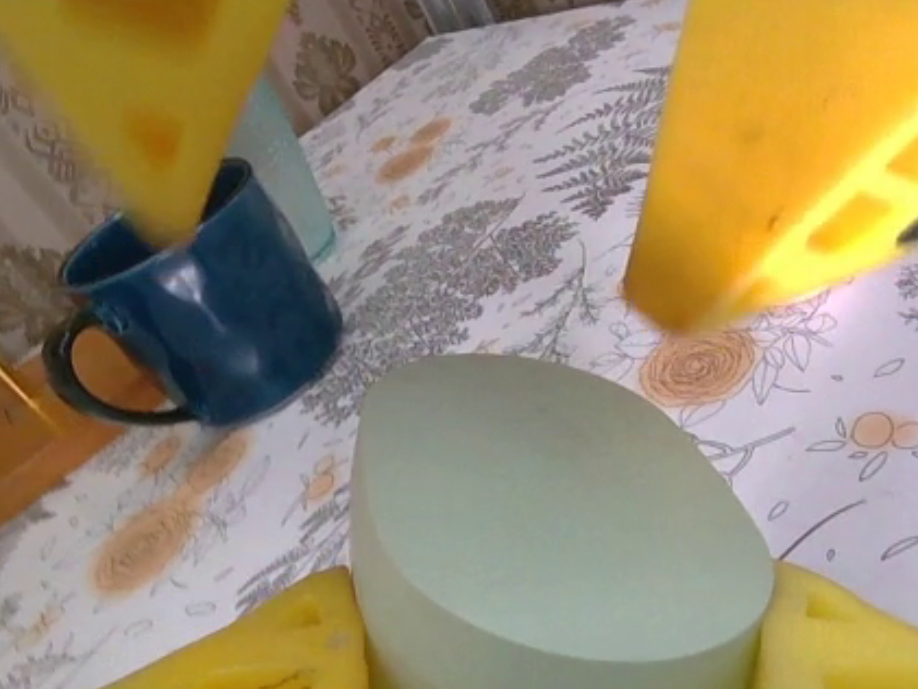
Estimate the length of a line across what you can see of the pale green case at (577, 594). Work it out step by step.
Actual size ≈ 3.7 cm
Edge pixels: (358, 594), (770, 594)
Size in the image = 770 - 358 = 412 px
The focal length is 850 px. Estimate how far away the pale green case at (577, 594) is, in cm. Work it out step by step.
Depth = focal length × actual size / size in the image = 850 × 3.7 / 412 = 7.6 cm
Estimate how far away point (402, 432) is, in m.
0.089
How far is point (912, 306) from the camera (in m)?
0.263
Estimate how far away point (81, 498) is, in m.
0.368
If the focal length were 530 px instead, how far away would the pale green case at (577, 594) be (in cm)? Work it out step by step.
Depth = focal length × actual size / size in the image = 530 × 3.7 / 412 = 4.8 cm
